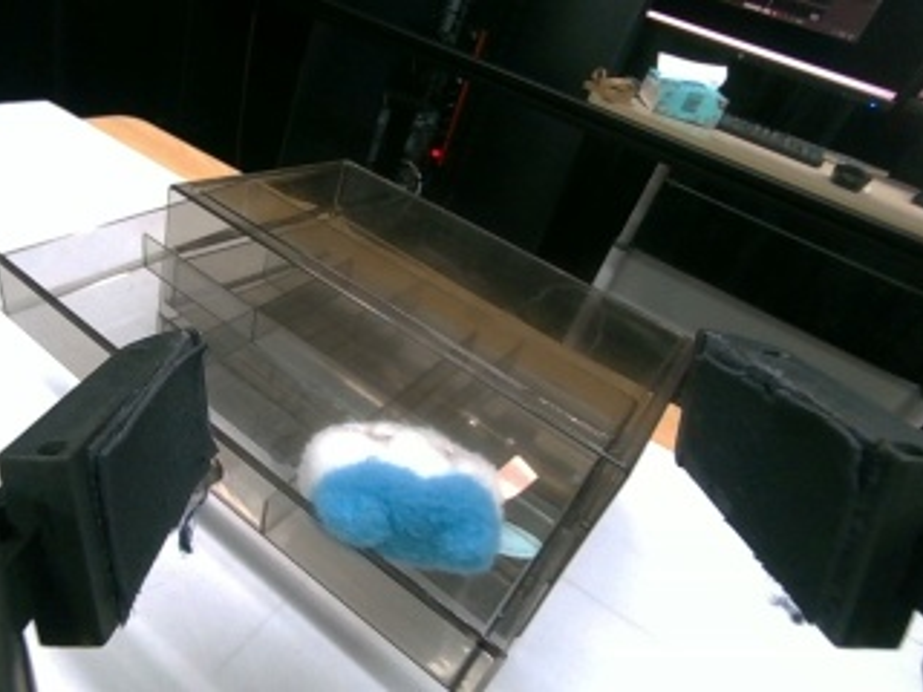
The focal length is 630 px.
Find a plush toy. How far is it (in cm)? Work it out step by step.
Pixel: (402, 491)
Edges: (301, 463), (500, 520)
Span in the image = sqrt((500 - 301)^2 + (520 - 463)^2) = 207 px
Actual span ≈ 6.0 cm
Depth = focal length * actual span / span in the image = 630 * 6.0 / 207 = 18.3 cm
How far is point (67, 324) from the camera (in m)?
0.216
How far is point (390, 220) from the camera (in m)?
0.376
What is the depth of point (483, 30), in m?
1.551
